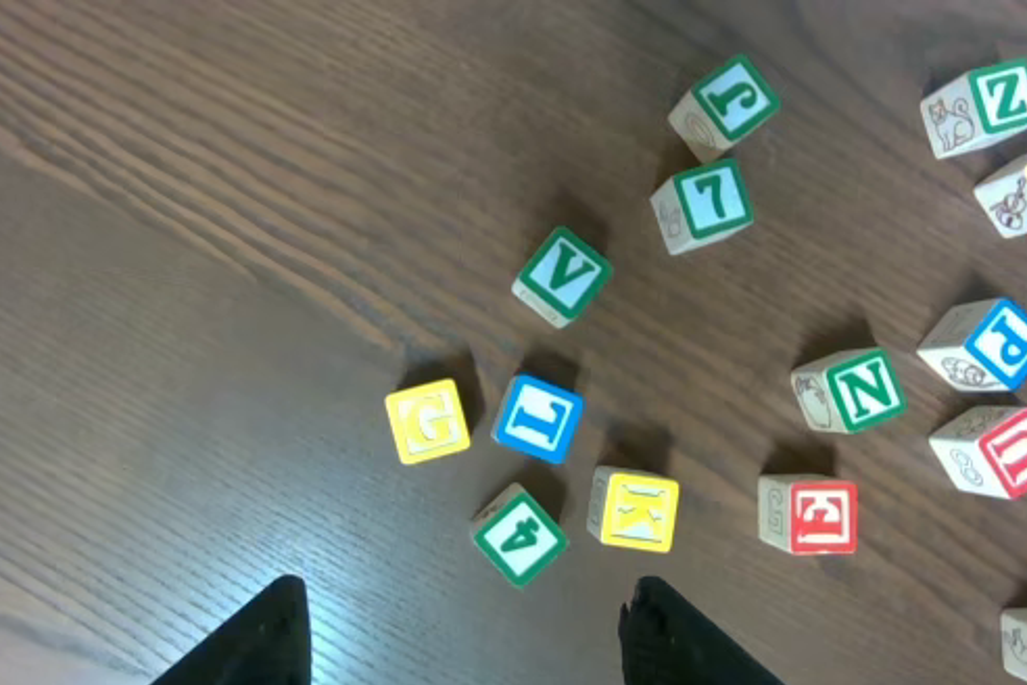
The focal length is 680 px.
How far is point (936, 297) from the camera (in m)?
0.32
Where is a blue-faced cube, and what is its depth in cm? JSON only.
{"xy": [988, 345], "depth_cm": 29.0}
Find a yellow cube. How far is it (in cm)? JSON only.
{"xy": [426, 418], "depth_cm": 28.3}
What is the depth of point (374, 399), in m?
0.31
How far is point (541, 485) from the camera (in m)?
0.31
